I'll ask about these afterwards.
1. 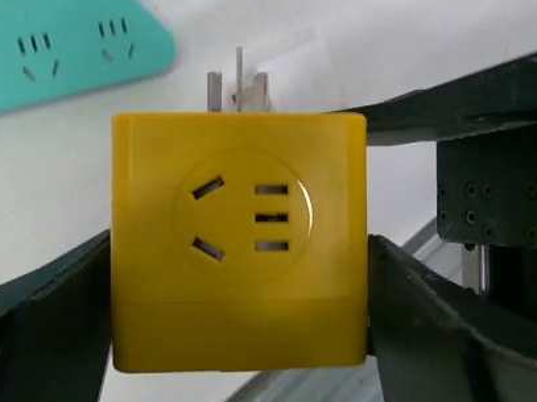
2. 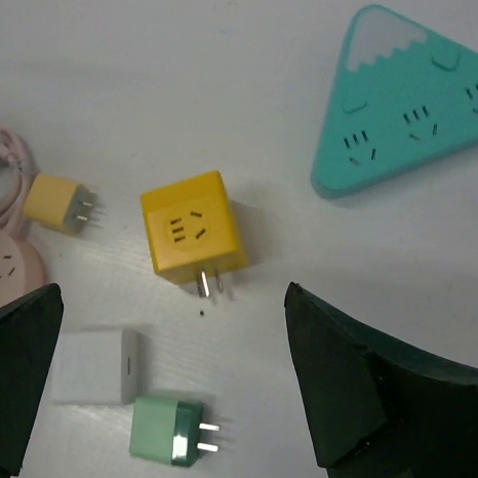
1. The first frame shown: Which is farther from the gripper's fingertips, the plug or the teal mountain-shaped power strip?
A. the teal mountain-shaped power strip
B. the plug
A. the teal mountain-shaped power strip
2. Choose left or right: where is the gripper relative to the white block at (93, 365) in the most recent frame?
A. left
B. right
B. right
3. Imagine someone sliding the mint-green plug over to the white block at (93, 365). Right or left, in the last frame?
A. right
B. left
B. left
